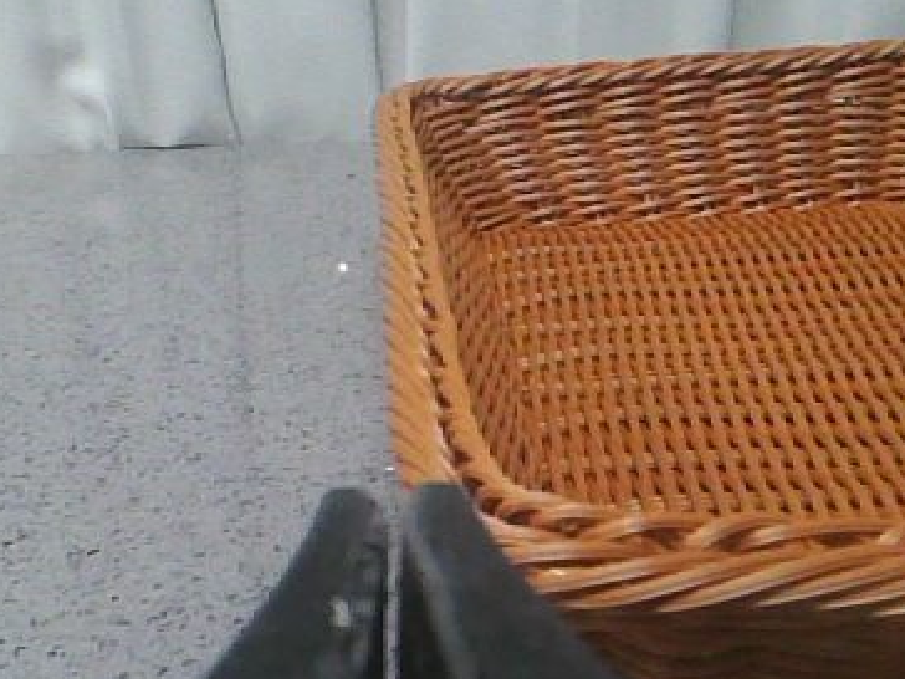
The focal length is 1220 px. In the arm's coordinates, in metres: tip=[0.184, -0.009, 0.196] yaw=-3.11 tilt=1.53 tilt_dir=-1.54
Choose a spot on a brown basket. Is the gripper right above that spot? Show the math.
Brown basket: at (784, 346)
Going straight down, the gripper lands: below the picture
Error right in the picture ≈ 0.120 m
Error up in the picture ≈ 0.228 m
Picture right, in the arm's axes = (cos(yaw), sin(yaw)) = (cos(-3.11), sin(-3.11)) = (-1.000, -0.032)
Picture up, in the arm's axes = (-sin(yaw), cos(yaw)) = (0.032, -1.000)
Move = error right · picture right + error up · picture up = 0.120 · (-1.000, -0.032) + 0.228 · (0.032, -1.000) = (-0.113, -0.232) m
Goal = tip + move = (0.184, -0.009) + (-0.113, -0.232) = (0.071, -0.241) m
Distance to move = √((-0.113)² + (-0.232)²) = 0.258 m
Lined up (within 0.02 m)? 0.258 ≥ 0.02, so no
